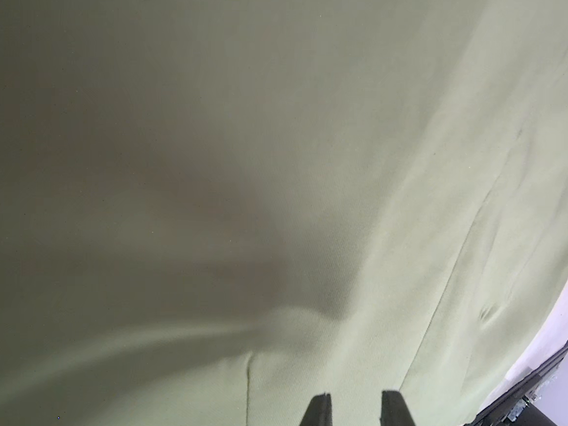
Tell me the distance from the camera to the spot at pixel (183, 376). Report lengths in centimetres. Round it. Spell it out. ten centimetres
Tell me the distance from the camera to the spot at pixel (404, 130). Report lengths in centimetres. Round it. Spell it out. nine centimetres
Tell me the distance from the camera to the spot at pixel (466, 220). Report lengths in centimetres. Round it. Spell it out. twelve centimetres
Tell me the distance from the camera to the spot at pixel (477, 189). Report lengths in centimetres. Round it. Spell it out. twelve centimetres
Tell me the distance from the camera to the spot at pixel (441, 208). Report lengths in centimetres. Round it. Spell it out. eleven centimetres
